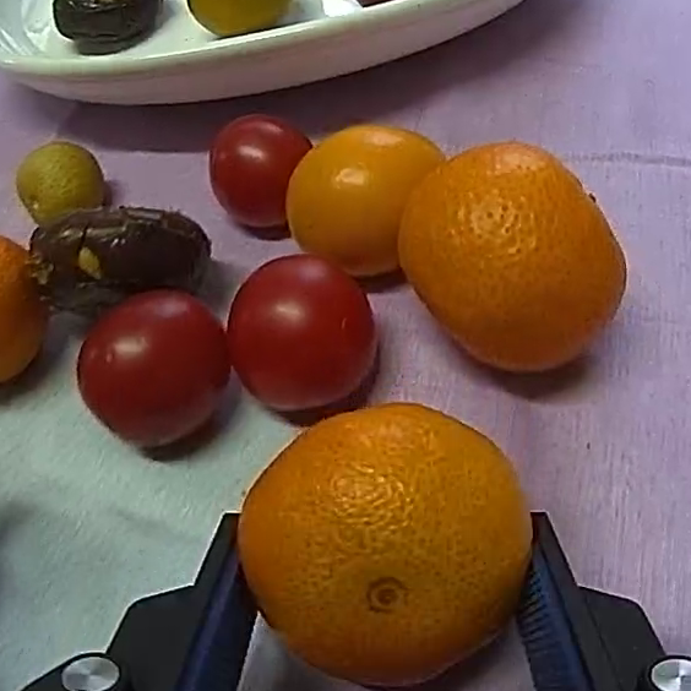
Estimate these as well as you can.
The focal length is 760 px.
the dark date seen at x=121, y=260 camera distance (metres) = 0.15
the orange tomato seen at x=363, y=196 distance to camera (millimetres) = 160
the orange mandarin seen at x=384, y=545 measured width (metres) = 0.04
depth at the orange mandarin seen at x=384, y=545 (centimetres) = 10
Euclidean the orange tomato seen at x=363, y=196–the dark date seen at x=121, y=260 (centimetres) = 5
